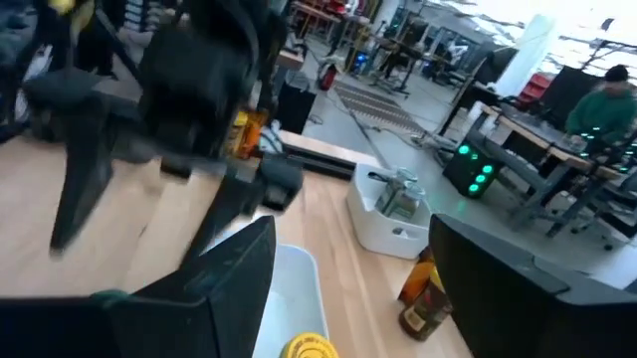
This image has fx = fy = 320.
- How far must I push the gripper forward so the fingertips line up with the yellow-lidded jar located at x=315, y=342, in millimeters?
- About 103 millimeters, forward only.
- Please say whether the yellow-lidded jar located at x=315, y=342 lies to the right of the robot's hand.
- No
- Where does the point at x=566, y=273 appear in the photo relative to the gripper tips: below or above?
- The point at x=566, y=273 appears below the gripper tips in the photo.
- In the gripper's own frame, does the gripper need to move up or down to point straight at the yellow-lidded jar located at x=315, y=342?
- Go down.
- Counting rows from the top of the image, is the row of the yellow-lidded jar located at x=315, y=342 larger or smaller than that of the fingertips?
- The row number is larger for the yellow-lidded jar located at x=315, y=342.
